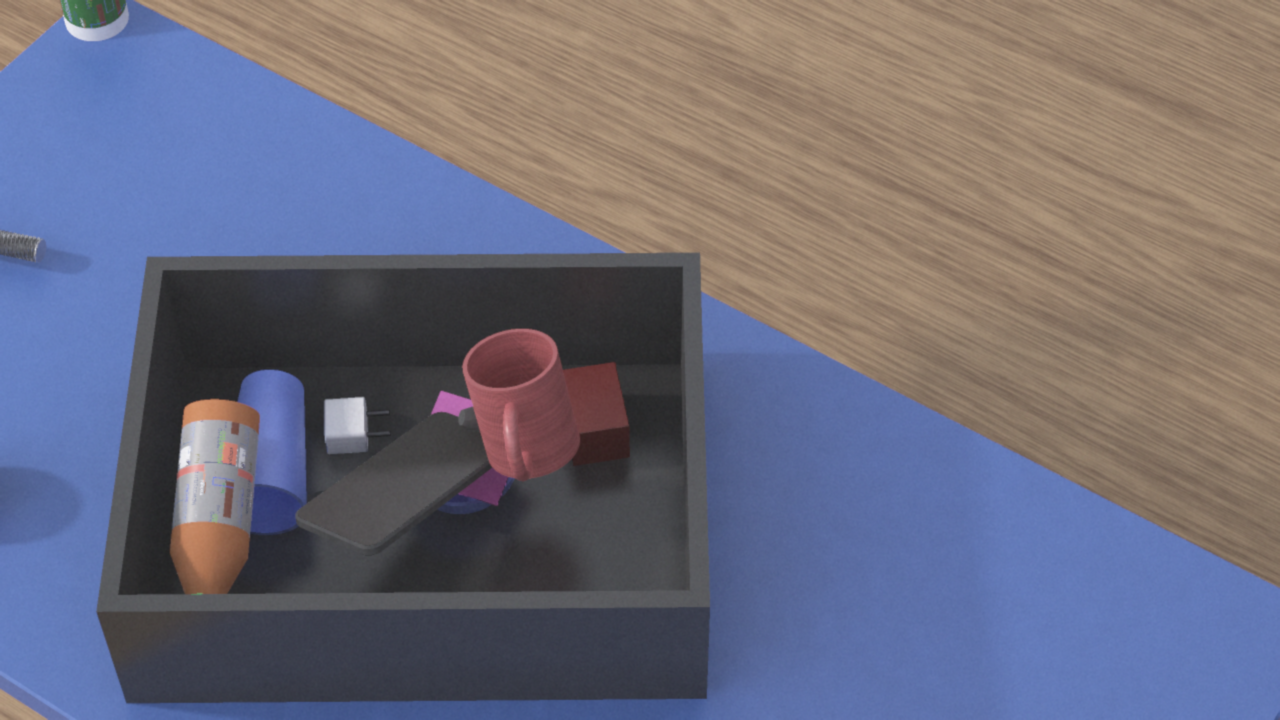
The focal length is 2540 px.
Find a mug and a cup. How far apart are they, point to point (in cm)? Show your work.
Mug: pixel (521, 403), depth ~ 170.8 cm
Cup: pixel (277, 450), depth ~ 180.1 cm
Difference across the image ~ 18.1 cm
Depth difference = 180.1 - 170.8 = 9.3 cm
Total distance = sqrt(difference across the image**2 + depth difference**2) = sqrt(18.1**2 + 9.3**2) = 20.3 cm
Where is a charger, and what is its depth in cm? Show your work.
Position in the image: (349, 425)
Opposite edges: (356, 398), (358, 451)
Apparent span = sqrt((358 - 356)**2 + (451 - 398)**2) = 53 px
Physical span ~ 3.9 cm
Depth = focal length * physical span / apparent span = 2540 * 3.9 / 53 = 186.9 cm
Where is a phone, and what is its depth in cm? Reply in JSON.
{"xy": [398, 486], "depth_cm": 175.1}
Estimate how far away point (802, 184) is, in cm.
293.7
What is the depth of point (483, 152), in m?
2.97
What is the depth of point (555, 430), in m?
1.73
